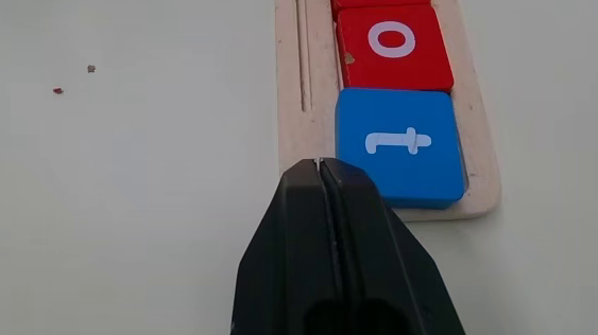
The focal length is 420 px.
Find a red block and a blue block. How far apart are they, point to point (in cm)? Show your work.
Red block: pixel (392, 49), depth ~ 13.7 cm
Blue block: pixel (394, 134), depth ~ 12.0 cm
Gap in the image plane ~ 2.8 cm
Depth gap = 13.7 - 12.0 = 1.7 cm
Total distance = sqrt(gap in the image plane**2 + depth gap**2) = sqrt(2.8**2 + 1.7**2) = 3.3 cm
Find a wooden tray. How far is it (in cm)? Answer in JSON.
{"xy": [309, 75], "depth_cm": 14.5}
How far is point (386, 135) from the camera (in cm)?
12.0
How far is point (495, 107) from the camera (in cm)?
14.1
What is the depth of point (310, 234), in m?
0.07
